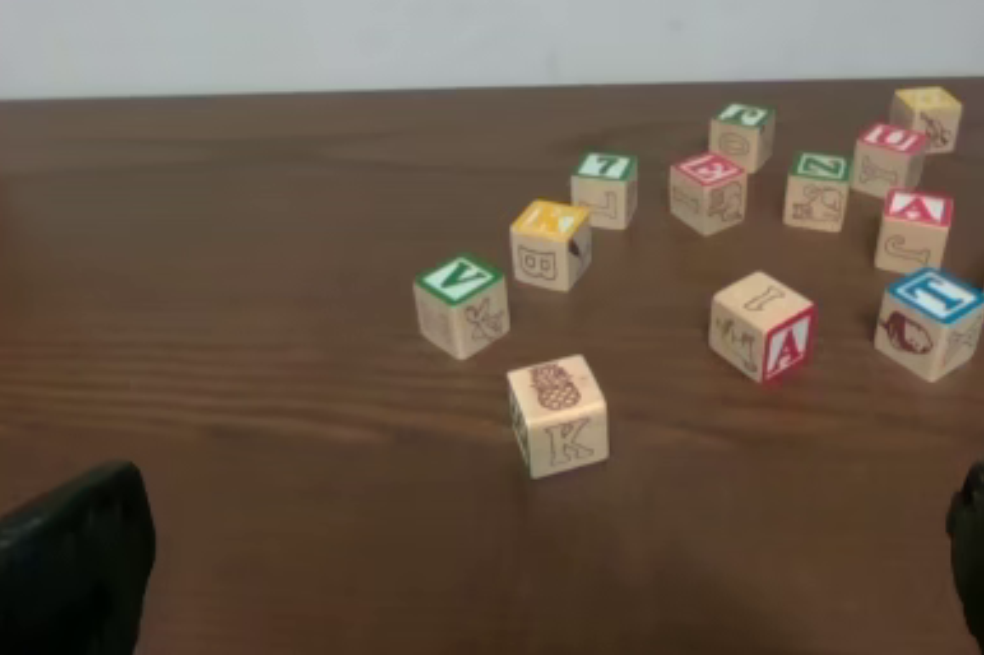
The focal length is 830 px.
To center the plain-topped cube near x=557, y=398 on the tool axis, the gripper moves 0.2 in to the right and 4.6 in down.
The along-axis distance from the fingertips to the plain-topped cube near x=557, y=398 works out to 6.6 in.
